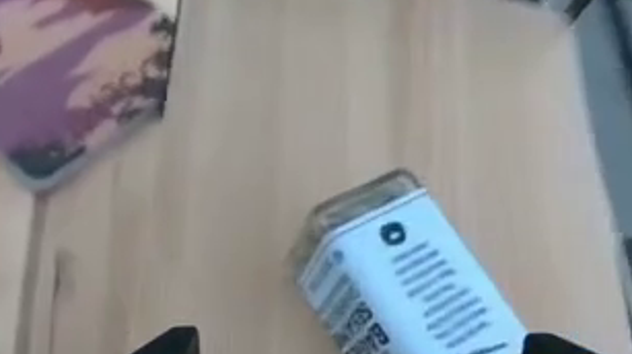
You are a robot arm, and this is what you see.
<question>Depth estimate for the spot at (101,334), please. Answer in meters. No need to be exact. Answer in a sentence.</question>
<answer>In camera coordinates, the spot at (101,334) has a depth of 0.35m.</answer>
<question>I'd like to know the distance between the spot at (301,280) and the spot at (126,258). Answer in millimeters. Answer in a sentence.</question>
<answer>distance from the spot at (301,280) to the spot at (126,258) is roughly 180mm</answer>
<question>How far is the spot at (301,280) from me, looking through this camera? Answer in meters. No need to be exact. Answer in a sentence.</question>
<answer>Relative to the camera, the spot at (301,280) sits at a depth of 0.24m.</answer>
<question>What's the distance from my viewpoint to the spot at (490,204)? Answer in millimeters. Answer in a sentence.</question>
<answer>The distance between the lens and the spot at (490,204) is 282mm.</answer>
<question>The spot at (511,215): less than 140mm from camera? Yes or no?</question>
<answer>No</answer>
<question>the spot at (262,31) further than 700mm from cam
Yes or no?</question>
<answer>No</answer>
